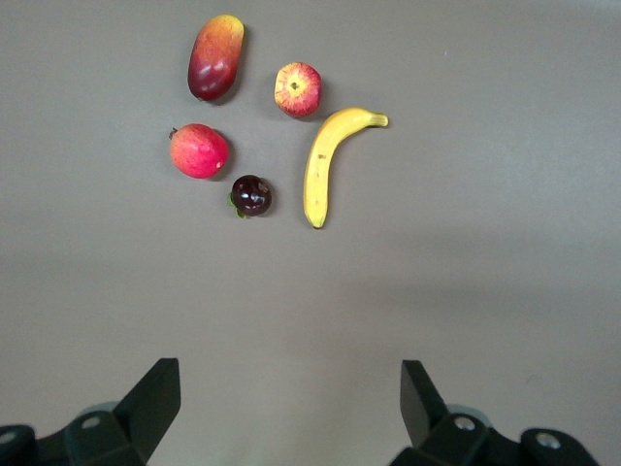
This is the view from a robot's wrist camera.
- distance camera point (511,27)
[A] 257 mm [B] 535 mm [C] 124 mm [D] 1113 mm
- B
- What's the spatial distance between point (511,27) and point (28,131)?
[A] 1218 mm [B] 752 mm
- B
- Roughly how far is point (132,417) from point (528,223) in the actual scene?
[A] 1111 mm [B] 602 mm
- B
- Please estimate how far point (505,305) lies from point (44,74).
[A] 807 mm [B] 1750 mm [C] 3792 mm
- A
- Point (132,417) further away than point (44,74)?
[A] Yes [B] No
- B
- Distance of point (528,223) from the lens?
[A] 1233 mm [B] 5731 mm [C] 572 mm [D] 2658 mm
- C
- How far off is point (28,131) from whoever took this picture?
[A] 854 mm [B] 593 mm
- B
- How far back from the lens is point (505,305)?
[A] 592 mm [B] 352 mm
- A
